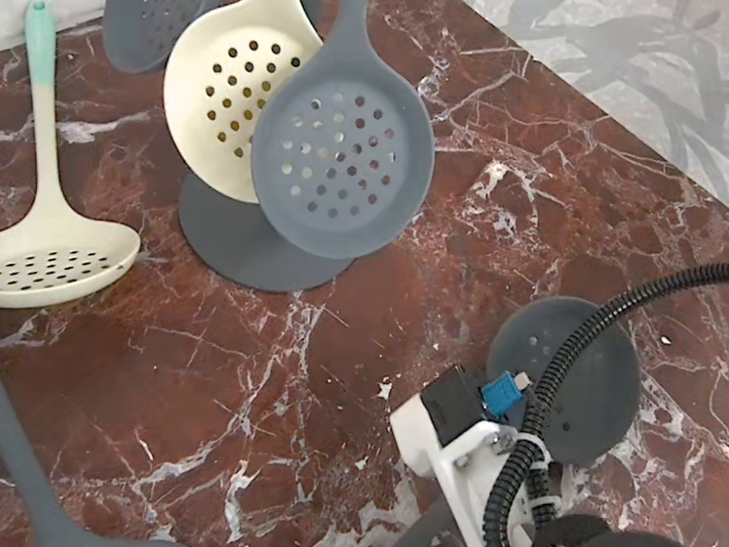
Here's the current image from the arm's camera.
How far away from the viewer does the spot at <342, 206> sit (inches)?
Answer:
15 inches.
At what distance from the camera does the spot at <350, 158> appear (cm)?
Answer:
37 centimetres.
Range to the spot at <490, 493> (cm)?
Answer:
28 centimetres.
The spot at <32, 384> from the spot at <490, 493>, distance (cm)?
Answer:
28 centimetres.
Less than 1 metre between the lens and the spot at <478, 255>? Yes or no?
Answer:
Yes.
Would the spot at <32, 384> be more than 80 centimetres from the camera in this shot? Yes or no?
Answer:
No.
